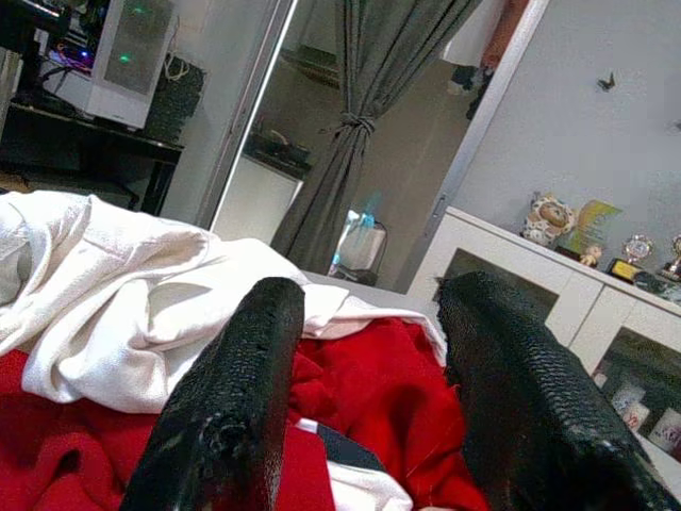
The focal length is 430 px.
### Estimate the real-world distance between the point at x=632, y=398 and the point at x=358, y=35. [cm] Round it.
approximately 128 cm

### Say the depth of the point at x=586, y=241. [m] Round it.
approximately 1.15 m

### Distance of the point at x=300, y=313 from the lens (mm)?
approximately 99 mm

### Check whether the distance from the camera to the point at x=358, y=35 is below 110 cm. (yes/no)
no

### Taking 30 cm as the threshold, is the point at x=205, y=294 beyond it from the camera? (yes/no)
no

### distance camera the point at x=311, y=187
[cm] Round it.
approximately 146 cm

